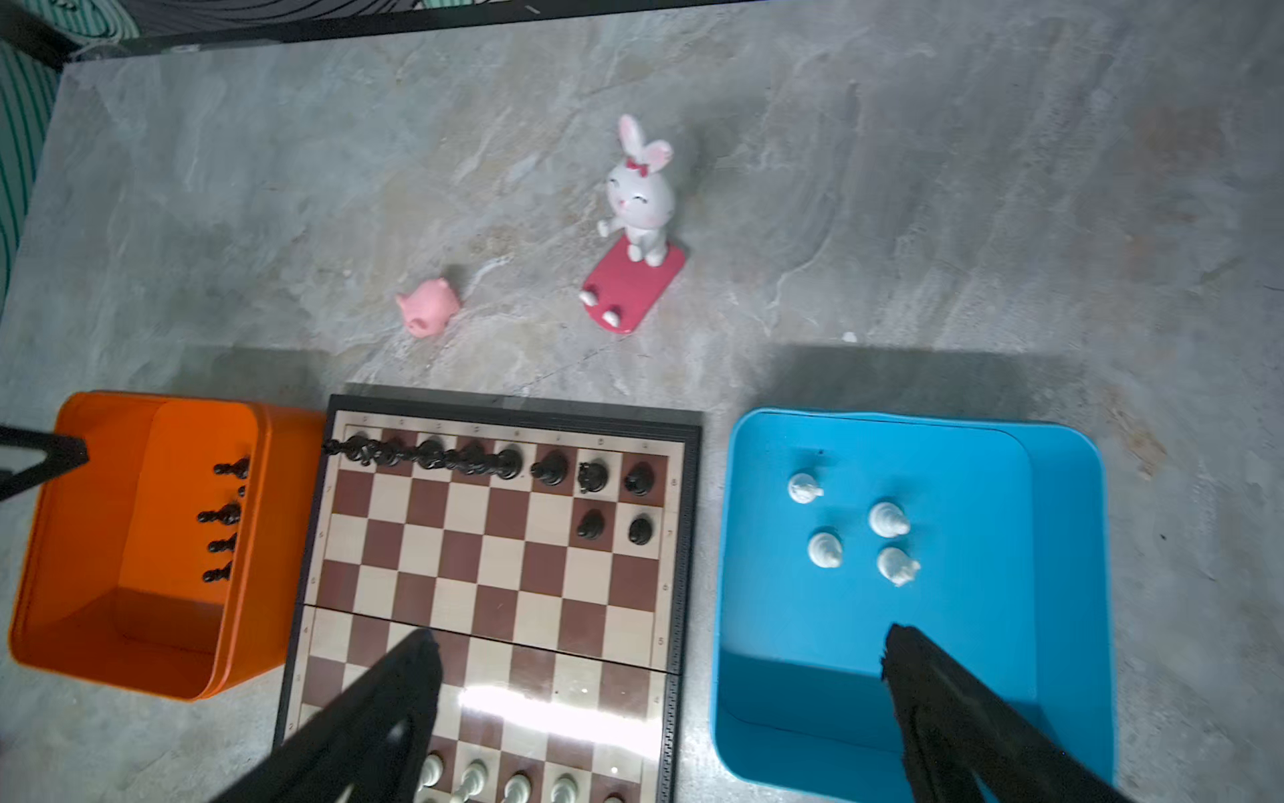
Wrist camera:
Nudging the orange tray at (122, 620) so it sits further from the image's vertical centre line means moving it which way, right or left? left
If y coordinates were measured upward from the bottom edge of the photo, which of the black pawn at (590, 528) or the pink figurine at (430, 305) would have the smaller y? the black pawn
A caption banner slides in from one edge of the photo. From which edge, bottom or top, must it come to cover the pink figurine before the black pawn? top
